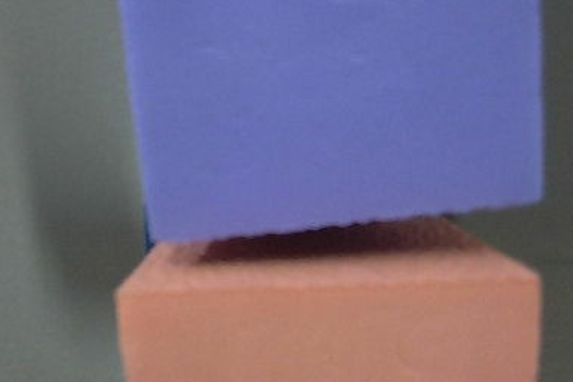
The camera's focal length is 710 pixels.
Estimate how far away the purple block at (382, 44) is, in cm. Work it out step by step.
Actual span ≈ 5.7 cm
Edge pixels: (127, 48), (539, 43)
Span in the image = √((539 - 127)² + (48 - 43)²) = 412 px
Distance from the camera = focal length · actual span / span in the image = 710 · 5.7 / 412 = 9.8 cm
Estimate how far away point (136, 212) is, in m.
0.170
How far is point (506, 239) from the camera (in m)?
0.170
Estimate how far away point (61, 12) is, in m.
0.160
